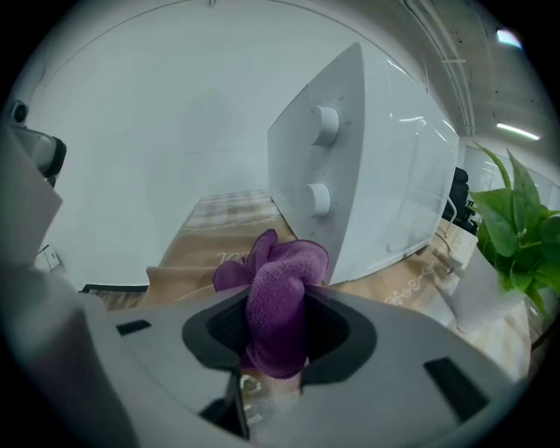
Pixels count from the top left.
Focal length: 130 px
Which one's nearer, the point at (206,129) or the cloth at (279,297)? The cloth at (279,297), by the look of it.
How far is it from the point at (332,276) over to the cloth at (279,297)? About 8.2 centimetres.
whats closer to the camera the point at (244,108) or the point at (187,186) Pretty sure it's the point at (244,108).
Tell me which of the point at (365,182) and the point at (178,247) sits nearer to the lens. The point at (365,182) is in front.
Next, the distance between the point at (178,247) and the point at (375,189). They're about 32.8 centimetres apart.
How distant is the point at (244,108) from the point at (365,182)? Around 77.8 centimetres.
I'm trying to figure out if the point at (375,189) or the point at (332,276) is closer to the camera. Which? The point at (375,189) is nearer the lens.
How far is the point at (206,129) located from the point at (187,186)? They're about 33.3 centimetres apart.
